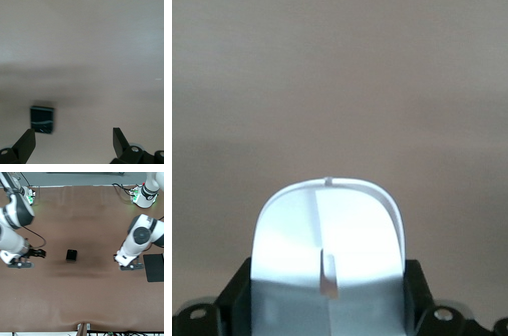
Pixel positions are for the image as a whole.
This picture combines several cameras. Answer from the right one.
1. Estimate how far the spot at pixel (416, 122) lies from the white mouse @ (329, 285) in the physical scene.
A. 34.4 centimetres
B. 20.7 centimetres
B
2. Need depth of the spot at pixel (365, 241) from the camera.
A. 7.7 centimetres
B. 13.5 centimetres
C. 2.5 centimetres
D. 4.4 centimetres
B
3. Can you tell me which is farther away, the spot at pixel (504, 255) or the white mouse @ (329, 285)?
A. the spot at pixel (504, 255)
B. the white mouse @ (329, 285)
A
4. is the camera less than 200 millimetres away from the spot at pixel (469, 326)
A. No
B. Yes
B
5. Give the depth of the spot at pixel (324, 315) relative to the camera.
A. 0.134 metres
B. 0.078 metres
A
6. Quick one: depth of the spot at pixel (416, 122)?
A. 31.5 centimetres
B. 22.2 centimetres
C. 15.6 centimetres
A
